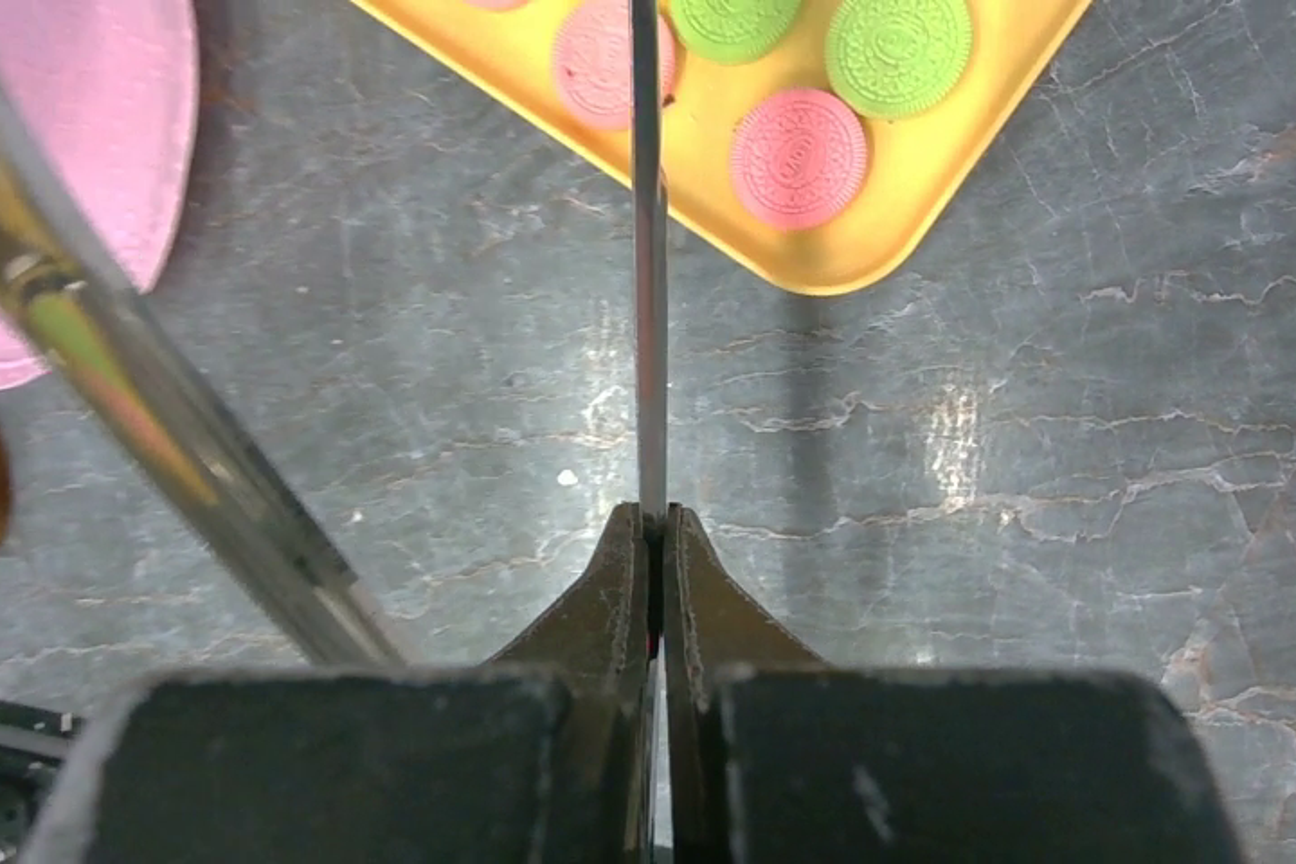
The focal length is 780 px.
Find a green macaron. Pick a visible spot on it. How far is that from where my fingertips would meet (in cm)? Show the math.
Where the fingertips would meet: at (657, 526), depth ≈ 14.9 cm
Green macaron: at (897, 40), depth ≈ 23.7 cm
Ahead = object depth − fingertip depth = 23.7 − 14.9 = 8.8 cm
Right of the fingertips ≈ 7.3 cm
Down from the fingertips ≈ -13.9 cm
Distance = √(ahead² + right² + down²) = √(8.8² + 7.3² + (-13.9)²) = 18.0 cm
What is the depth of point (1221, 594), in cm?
24.7
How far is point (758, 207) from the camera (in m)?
0.26
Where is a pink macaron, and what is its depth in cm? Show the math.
Pixel: (801, 139)
Edges: (748, 210), (848, 109)
Size in the image = √((848 − 748)² + (210 − 109)²) = 142 px
Physical size ≈ 4.4 cm
Depth = focal length × physical size ÷ size in the image = 780 × 4.4 ÷ 142 = 24.2 cm
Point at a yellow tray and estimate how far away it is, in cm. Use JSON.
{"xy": [827, 260], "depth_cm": 25.7}
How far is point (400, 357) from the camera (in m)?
0.31
